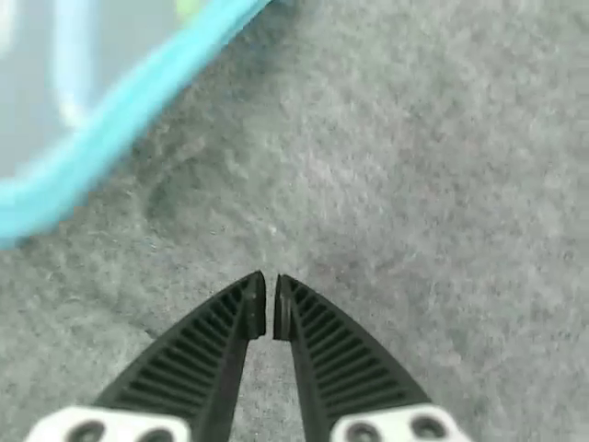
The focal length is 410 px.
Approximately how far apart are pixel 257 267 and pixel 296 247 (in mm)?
19

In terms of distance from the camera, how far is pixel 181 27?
17.5 cm

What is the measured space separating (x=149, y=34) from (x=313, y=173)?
0.293ft

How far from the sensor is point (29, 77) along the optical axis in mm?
165

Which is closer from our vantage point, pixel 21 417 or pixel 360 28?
pixel 21 417

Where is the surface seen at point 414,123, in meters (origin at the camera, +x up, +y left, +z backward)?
(0.046, -0.053, -0.197)

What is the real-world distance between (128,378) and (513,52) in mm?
222

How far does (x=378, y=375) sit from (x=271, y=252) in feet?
0.325

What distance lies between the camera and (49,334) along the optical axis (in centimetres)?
16.2

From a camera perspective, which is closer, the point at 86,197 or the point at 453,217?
the point at 86,197

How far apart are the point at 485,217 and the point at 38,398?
20.8 centimetres

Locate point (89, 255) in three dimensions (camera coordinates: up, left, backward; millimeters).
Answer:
(-14, 85, -166)

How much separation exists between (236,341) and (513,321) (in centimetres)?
15.6

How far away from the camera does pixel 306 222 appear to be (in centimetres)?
18.4

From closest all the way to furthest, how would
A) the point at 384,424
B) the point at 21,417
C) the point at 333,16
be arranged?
the point at 384,424 → the point at 21,417 → the point at 333,16

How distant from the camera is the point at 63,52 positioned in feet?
0.548

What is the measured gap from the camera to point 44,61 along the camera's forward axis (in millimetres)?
166

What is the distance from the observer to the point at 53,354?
0.532 feet

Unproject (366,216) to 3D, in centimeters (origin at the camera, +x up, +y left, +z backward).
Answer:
(0.2, -2.9, -19.0)

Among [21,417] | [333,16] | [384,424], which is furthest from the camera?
[333,16]

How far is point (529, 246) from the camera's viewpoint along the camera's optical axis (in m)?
0.206

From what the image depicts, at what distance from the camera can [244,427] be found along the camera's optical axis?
0.175m
